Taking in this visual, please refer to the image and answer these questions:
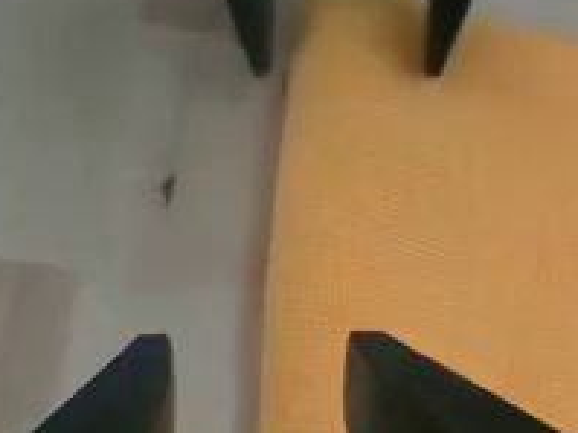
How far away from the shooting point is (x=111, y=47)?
0.768 ft

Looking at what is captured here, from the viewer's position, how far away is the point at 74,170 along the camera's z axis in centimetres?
21.6

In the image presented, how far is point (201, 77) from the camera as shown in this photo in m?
0.237

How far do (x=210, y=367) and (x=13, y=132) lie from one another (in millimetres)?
72

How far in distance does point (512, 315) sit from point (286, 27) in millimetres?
93

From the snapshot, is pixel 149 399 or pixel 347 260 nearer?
pixel 149 399

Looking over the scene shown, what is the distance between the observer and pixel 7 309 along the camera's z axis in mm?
198

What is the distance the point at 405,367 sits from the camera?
9.5 cm

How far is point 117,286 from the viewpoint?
20.7 cm

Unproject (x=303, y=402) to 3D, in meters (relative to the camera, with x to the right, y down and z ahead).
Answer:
(0.002, 0.040, 0.205)

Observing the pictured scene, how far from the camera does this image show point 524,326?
0.230 meters

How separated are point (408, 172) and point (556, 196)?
4.0cm

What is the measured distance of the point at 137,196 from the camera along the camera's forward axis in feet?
0.716

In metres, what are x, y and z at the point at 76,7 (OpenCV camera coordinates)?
(-0.055, -0.054, 0.237)

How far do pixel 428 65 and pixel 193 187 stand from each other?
73mm

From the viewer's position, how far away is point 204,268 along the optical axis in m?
0.215

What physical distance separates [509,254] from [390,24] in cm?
6.9

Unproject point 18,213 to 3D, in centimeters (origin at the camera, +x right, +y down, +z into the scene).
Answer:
(-6.1, -0.1, 20.8)

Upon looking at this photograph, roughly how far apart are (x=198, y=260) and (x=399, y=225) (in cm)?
5.0
